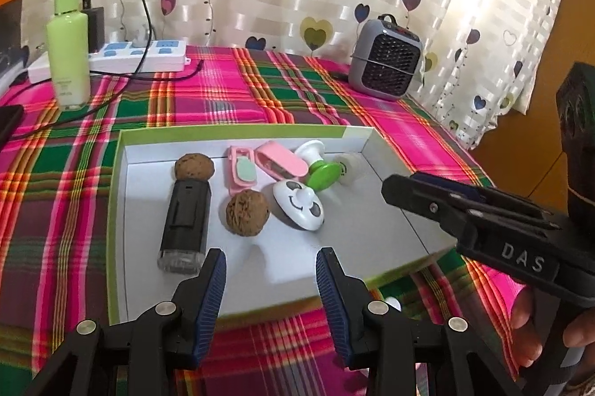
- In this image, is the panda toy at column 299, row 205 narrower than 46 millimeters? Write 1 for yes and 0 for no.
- 1
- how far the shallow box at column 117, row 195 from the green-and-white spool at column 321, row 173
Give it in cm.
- 15.1 centimeters
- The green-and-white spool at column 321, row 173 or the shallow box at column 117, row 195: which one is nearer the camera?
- the shallow box
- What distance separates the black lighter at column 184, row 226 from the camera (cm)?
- 15.6 centimeters
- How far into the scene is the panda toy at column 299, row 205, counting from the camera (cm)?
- 19.0 centimeters
